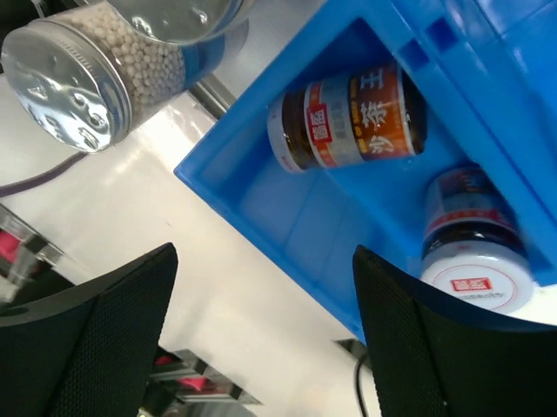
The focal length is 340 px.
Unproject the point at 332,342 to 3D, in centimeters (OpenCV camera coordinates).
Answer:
(7.8, 18.8, 49.6)

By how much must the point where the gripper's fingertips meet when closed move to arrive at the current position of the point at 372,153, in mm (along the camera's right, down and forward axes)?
(64, -54, 61)

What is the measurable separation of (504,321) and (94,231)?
0.57 meters

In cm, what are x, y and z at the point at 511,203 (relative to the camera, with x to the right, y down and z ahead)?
(10.1, -0.4, 14.7)

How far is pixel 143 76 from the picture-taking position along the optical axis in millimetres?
158

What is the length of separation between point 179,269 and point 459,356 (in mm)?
492

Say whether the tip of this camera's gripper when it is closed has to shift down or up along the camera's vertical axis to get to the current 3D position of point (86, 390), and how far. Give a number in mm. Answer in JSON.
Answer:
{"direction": "down", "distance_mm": 26}

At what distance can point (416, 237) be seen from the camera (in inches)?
12.51

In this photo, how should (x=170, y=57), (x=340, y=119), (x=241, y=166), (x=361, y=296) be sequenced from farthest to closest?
(x=241, y=166)
(x=340, y=119)
(x=170, y=57)
(x=361, y=296)

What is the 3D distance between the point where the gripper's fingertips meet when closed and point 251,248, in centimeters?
26.6

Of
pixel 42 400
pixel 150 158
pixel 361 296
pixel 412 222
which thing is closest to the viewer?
pixel 42 400

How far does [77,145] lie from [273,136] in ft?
0.38

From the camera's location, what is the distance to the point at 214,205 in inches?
8.47

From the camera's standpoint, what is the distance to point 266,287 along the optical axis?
18.06 inches

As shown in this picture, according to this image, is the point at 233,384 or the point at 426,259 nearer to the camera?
the point at 426,259

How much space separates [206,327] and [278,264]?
45.1 centimetres

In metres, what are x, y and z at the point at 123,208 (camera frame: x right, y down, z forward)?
(-0.210, -0.008, 0.459)

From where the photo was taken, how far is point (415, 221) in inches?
12.08

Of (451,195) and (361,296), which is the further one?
(451,195)

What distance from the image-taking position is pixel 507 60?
199 mm

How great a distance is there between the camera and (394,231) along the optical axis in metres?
0.32

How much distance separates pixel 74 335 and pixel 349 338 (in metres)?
0.45

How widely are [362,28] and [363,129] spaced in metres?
0.07

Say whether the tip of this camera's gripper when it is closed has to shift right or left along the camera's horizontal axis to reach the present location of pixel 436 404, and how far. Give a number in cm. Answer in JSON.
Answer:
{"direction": "right", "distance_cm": 4.1}

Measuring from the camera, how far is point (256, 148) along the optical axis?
0.25 metres

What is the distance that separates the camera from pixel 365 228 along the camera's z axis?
0.31 metres

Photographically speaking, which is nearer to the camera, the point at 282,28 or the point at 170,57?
the point at 170,57
